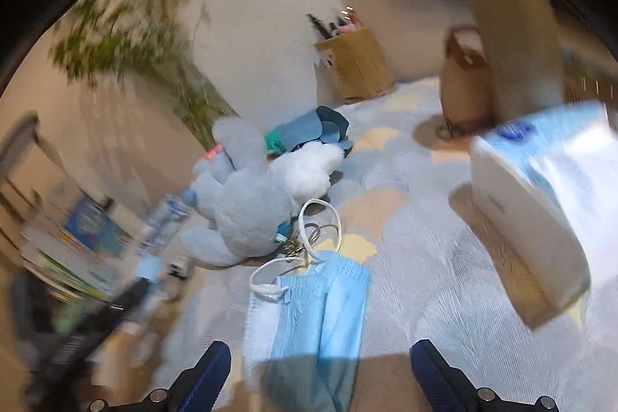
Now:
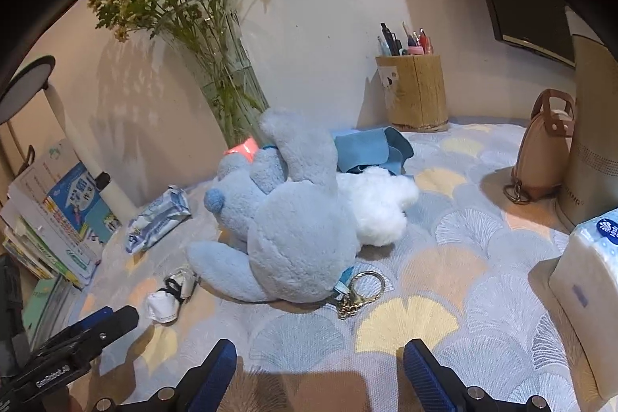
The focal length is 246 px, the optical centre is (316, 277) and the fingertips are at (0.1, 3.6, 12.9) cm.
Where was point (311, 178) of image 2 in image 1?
[246, 165]
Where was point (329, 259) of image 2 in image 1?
[263, 218]
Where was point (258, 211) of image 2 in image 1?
[217, 198]
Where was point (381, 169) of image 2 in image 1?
[314, 142]
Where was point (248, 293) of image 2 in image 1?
[225, 259]
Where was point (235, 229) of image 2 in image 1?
[208, 214]
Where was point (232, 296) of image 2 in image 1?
[215, 265]
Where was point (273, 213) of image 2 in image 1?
[225, 196]
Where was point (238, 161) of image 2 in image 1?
[203, 165]
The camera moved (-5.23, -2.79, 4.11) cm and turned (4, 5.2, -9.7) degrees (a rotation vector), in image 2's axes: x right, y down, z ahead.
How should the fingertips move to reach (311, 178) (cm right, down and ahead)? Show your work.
Same point in image 1: (246, 165)
Lens distortion: too large to triangulate
Depth ≈ 12.9 cm
Right of the camera ≈ -0.3 cm
Down from the camera ≈ -5.5 cm
From the fingertips = (right, down, depth) - fingertips = (-0.3, -5.5, 12.9) - (0.1, 3.6, 12.9) = (-0.4, -9.1, 0.0) cm
Between the fingers? no
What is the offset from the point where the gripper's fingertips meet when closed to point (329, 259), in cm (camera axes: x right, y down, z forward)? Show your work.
Same point in image 1: (263, 218)
Lens distortion: small
Without the rotation = (263, 218) rotated by (-4, -5.2, 9.7) degrees = (250, 225)
Disparity in x = 250 - 329 = -79 px
Pixels from centre = 250 - 316 = -66 px
Depth = (focal length × move right - pixels from centre × move ahead) / disparity = (246 × (-5.23) - (-66) × 4.11) / (-79) = (-1286.58 - (-271.26)) / (-79) = -1015.32 / (-79) = 12.9 cm
Right of the camera = (x - centre x) × depth / focal length = (329 - 316) × 12.9 / 246 = 0.7 cm
Down from the camera = (y - centre y) × depth / focal length = (259 - 277) × 12.9 / 246 = -0.9 cm
From the fingertips = (right, down, depth) - fingertips = (0.7, -0.9, 12.9) - (0.1, 3.6, 12.9) = (0.6, -4.5, 0.0) cm
Between the fingers? no
